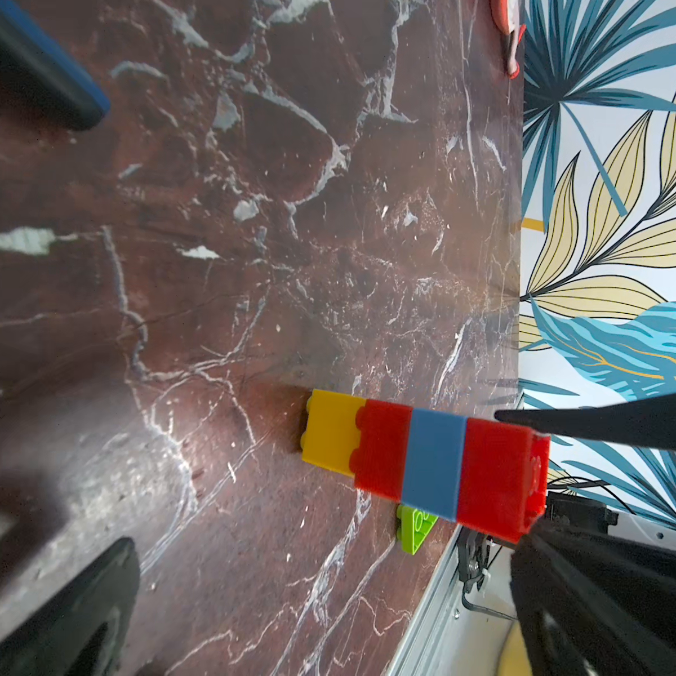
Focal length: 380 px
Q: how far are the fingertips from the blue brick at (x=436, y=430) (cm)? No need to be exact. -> 6 centimetres
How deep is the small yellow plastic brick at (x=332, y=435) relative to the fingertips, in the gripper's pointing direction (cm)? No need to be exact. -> 7 centimetres
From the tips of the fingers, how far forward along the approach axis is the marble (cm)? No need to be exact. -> 3 centimetres
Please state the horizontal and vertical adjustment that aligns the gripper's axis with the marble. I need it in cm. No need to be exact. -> 7 centimetres to the left, 5 centimetres up
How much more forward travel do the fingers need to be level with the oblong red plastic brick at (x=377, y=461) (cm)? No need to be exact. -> 5 centimetres
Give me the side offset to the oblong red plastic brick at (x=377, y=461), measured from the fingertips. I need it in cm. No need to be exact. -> 2 centimetres to the right
